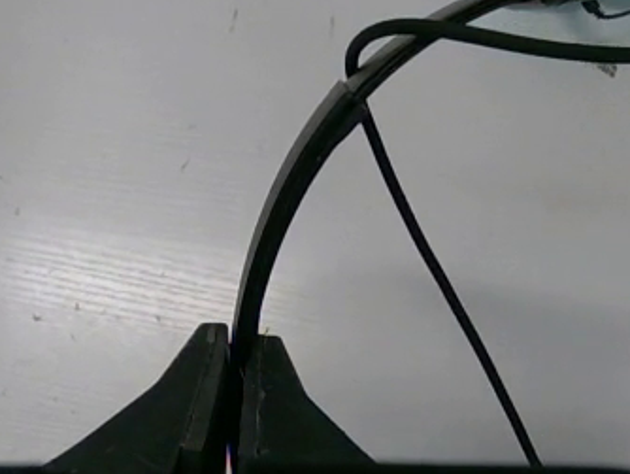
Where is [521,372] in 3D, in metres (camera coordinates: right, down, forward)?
(0.126, 0.084, 0.460)

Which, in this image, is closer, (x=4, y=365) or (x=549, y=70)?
(x=4, y=365)

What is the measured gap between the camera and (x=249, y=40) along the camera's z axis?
1.586ft

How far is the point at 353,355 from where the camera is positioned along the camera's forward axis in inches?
17.93

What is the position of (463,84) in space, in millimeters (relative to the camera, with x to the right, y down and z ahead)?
(95, -98, 488)

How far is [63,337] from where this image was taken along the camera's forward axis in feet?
1.463

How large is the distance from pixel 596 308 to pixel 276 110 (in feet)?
0.775

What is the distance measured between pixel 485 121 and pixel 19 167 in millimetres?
299

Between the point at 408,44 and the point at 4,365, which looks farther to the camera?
the point at 4,365

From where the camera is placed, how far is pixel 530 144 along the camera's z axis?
48.4 centimetres

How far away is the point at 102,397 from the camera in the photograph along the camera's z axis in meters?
0.442

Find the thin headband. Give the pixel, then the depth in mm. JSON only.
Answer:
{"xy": [289, 180], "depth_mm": 123}

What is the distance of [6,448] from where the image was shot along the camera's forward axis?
1.422 feet

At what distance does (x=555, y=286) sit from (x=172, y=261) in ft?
0.784

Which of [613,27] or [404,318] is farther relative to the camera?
[613,27]

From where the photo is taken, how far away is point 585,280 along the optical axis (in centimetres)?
47.2

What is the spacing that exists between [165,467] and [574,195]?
0.444 m

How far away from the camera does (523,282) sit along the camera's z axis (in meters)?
0.469
